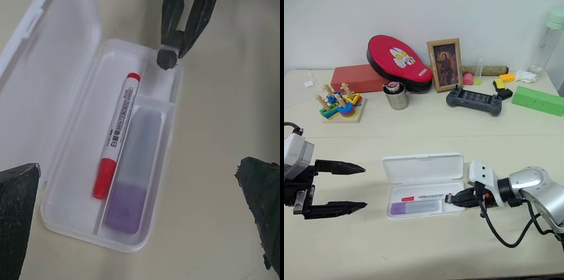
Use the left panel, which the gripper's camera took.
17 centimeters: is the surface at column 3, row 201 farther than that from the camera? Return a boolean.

false

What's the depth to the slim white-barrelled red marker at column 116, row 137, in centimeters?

about 25 centimeters

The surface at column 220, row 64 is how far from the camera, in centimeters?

about 32 centimeters

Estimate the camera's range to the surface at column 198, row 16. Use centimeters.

about 25 centimeters

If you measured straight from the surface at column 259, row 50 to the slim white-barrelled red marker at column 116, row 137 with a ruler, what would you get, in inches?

about 8 inches

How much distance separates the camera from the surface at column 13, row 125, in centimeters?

about 18 centimeters

